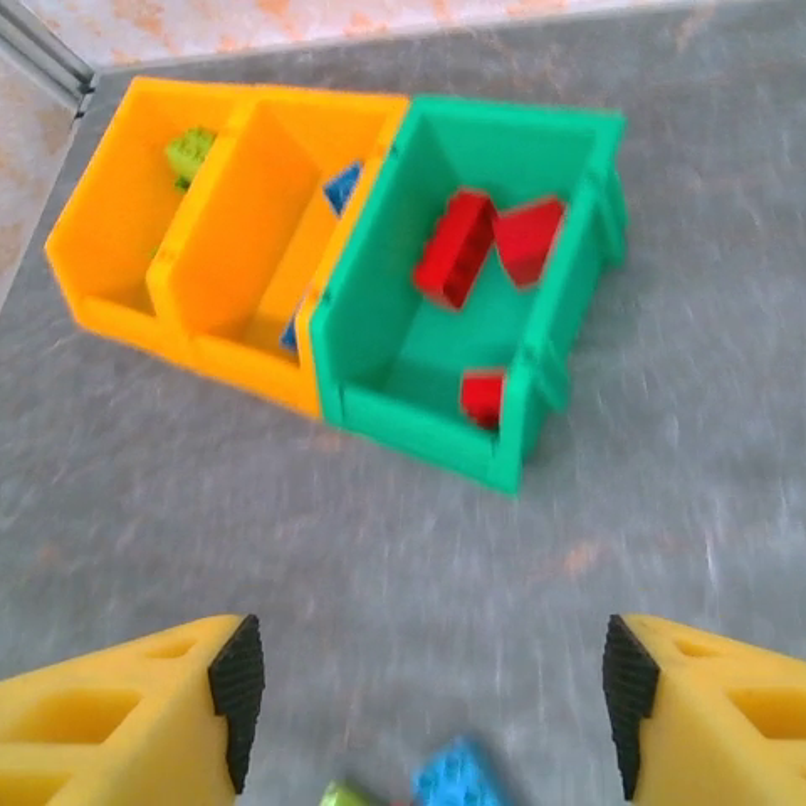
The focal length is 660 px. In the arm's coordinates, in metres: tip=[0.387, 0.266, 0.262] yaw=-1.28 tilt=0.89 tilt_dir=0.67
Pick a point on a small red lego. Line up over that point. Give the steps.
Small red lego: pixel (454, 256)
Spot straight below the gripper: (645, 640)
Gap right in the picture ≈ -0.077 m
Gap up in the picture ≈ 0.203 m
Picture right, in the arm's axes = (cos(yaw), sin(yaw)) = (cos(-1.28), sin(-1.28)) = (0.287, -0.958)
Picture up, in the arm's axes = (-sin(yaw), cos(yaw)) = (0.958, 0.287)
Move = gap right × picture right + gap up × picture up = -0.077 × (0.287, -0.958) + 0.203 × (0.958, 0.287) = (0.172, 0.132) m
Goal = tip + move = (0.387, 0.266) + (0.172, 0.132) = (0.559, 0.398) m
Distance to move = √(0.172² + 0.132²) = 0.217 m
Already lined up (within 0.02 m)? 0.217 ≥ 0.02, so no
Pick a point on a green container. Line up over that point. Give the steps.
Green container: pixel (395, 353)
Spot straight below the gripper: (645, 640)
Gap right in the picture ≈ -0.126 m
Gap up in the picture ≈ 0.163 m
Picture right, in the arm's axes = (cos(yaw), sin(yaw)) = (cos(-1.28), sin(-1.28)) = (0.287, -0.958)
Picture up, in the arm's axes = (-sin(yaw), cos(yaw)) = (0.958, 0.287)
Move = gap right × picture right + gap up × picture up = -0.126 × (0.287, -0.958) + 0.163 × (0.958, 0.287) = (0.120, 0.167) m
Goal = tip + move = (0.387, 0.266) + (0.120, 0.167) = (0.507, 0.433) m
Distance to move = √(0.120² + 0.167²) = 0.206 m
Already lined up (within 0.02 m)? 0.206 ≥ 0.02, so no
